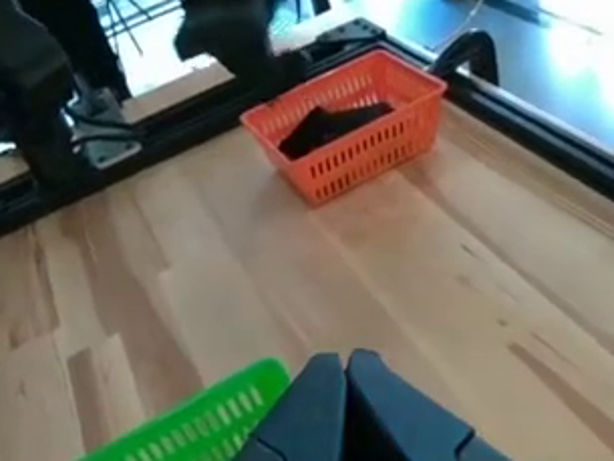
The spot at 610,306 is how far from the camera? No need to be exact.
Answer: Approximately 0.41 metres.
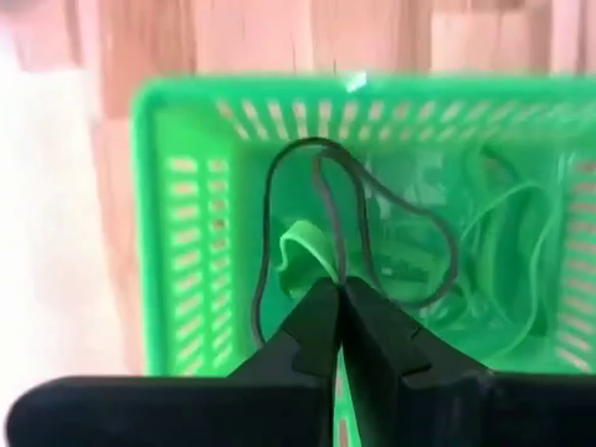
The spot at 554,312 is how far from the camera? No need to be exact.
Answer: Approximately 0.15 metres.
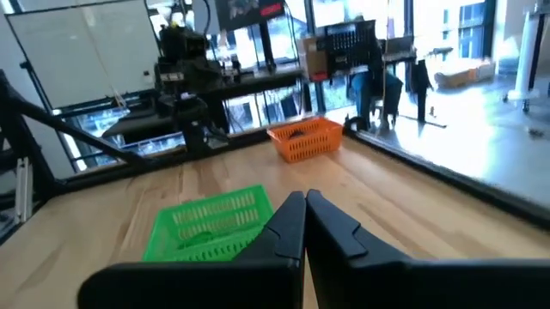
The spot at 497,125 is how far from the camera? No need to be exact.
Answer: Approximately 2.74 metres.
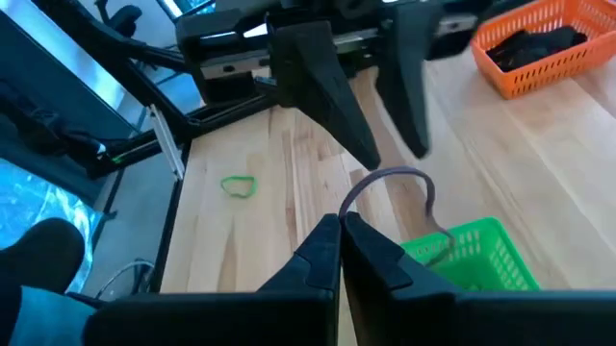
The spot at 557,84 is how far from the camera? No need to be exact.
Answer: Approximately 0.40 metres.
